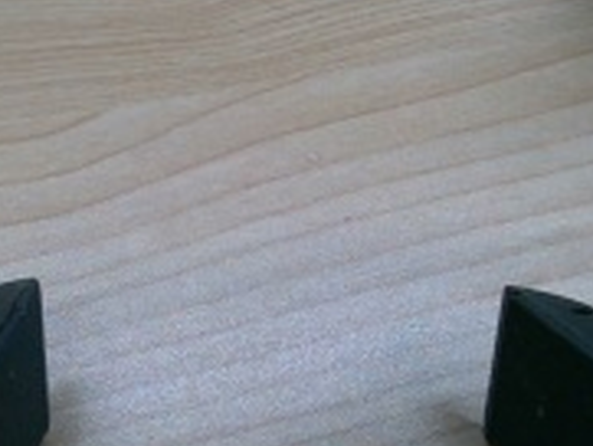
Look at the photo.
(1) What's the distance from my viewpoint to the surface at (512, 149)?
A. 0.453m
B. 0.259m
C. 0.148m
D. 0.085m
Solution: C
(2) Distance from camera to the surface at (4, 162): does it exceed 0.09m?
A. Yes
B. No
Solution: A
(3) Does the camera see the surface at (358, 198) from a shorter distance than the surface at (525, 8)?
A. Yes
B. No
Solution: A
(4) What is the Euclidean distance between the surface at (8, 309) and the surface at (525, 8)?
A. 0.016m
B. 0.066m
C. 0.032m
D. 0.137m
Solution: D
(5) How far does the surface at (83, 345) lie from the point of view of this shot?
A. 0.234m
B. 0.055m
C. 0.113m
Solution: C
